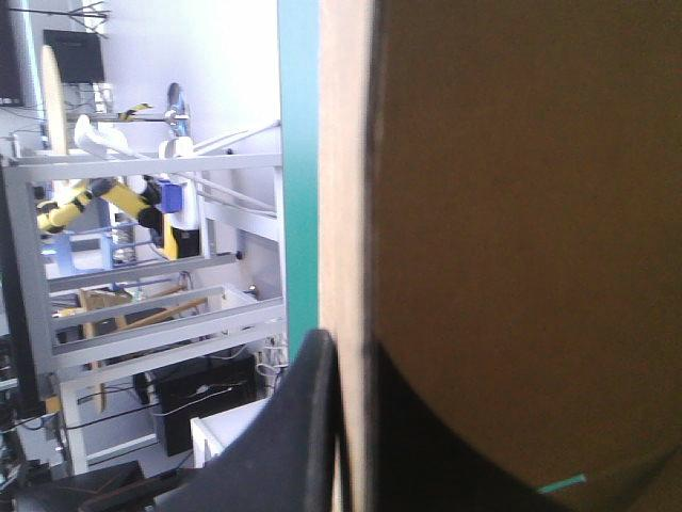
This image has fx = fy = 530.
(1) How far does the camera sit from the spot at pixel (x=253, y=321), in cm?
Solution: 216 cm
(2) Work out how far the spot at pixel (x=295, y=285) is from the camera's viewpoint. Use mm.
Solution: 557 mm
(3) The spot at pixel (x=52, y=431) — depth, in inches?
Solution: 85 in
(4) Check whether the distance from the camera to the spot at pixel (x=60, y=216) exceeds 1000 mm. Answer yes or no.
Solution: Yes
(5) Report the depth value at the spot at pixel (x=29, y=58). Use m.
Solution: 4.83 m
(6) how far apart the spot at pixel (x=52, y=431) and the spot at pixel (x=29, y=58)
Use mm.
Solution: 3931 mm
